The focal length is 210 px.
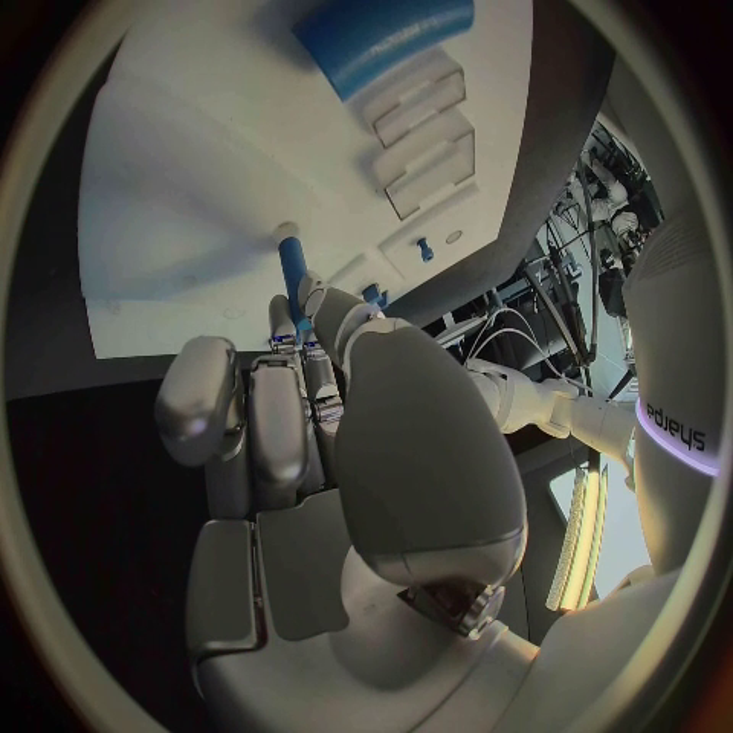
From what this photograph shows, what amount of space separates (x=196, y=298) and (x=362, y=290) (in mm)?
187

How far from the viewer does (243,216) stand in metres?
0.102

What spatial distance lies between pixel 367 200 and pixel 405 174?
4.0 cm

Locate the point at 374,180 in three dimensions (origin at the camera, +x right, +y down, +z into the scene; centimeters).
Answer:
(1.0, -10.4, 12.1)

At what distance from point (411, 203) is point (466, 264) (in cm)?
27.1

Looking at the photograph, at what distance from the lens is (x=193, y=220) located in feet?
0.275

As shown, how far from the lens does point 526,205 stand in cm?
20.3

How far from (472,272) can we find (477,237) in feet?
0.560

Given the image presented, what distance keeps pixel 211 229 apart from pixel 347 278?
5.79 inches

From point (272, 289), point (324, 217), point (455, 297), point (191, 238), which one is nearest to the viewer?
point (191, 238)

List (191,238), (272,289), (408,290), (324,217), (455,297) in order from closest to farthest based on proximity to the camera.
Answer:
(191,238), (324,217), (272,289), (408,290), (455,297)

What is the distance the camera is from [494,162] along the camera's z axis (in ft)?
0.406

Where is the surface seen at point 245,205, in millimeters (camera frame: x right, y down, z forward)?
(-68, -76, 96)

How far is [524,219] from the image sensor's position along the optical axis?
23.8 centimetres

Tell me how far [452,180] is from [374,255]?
0.103 m

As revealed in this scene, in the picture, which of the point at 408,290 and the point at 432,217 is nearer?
the point at 432,217

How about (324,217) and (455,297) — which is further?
(455,297)

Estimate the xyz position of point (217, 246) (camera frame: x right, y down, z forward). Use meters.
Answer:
(-0.096, -0.065, 0.110)

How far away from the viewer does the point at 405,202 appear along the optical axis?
4.91 inches

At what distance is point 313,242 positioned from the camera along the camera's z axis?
0.155 meters

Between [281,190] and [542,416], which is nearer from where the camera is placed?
[281,190]

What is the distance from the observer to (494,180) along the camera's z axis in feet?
0.477

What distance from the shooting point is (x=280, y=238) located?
13.1 centimetres
